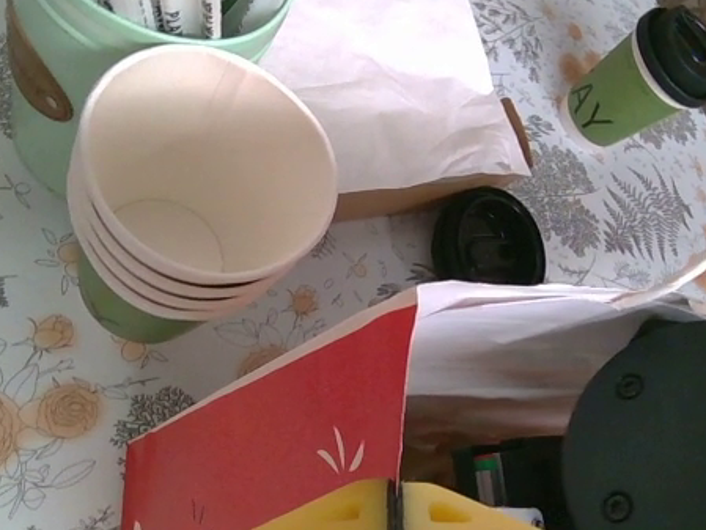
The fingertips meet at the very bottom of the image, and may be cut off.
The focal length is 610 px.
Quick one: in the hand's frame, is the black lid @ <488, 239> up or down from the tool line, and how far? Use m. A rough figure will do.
0.09 m down.
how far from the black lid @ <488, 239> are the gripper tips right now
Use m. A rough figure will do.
0.37 m.
